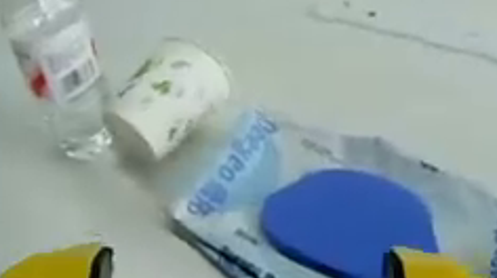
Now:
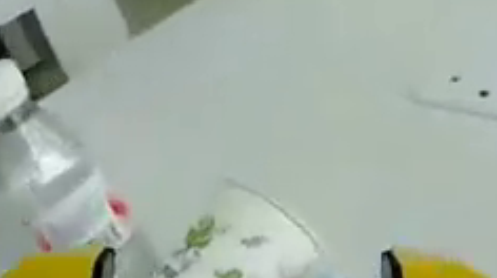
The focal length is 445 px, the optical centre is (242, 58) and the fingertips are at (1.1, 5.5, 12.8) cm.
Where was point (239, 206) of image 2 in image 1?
[177, 49]
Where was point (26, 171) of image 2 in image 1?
[31, 8]
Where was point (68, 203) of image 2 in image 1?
[62, 36]
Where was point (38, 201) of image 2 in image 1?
[40, 32]
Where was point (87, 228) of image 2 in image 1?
[73, 60]
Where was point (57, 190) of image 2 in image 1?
[56, 24]
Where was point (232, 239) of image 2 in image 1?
[172, 69]
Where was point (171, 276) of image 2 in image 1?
[122, 94]
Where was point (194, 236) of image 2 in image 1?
[140, 70]
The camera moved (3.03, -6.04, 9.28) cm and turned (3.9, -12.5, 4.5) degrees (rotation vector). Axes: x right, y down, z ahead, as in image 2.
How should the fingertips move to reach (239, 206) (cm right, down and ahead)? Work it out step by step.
Same point in image 1: (177, 49)
Lens distortion: small
Without the rotation = (177, 49) rotated by (-3.9, 12.5, -4.5) degrees = (275, 81)
Parallax in y = 81 - 206 = -125 px
Pixels from centre = 81 - 58 = 23 px
Depth = (focal length · move down - pixels from centre · move ahead) / parallax = (445 · (-6.04) - 23 · 9.28) / (-125) = (-2687.8 - 213.44) / (-125) = -2901.24 / (-125) = 23.2 cm
Right of the camera ≈ -0.2 cm
Down from the camera ≈ 8.0 cm
Offset = (right, down, depth) - fingertips = (-0.2, 8.0, 23.2) - (1.1, 5.5, 12.8) = (-1.3, 2.5, 10.4) cm
Between the fingers? no
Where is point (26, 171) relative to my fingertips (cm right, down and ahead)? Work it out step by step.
Same point in image 1: (31, 8)
Lens distortion: too large to triangulate
Depth by eye ≈ 19.0 cm
Right of the camera ≈ -10.4 cm
Down from the camera ≈ 5.4 cm
Offset = (right, down, depth) - fingertips = (-10.4, 5.4, 19.0) - (1.1, 5.5, 12.8) = (-11.5, -0.1, 6.2) cm
Between the fingers? no
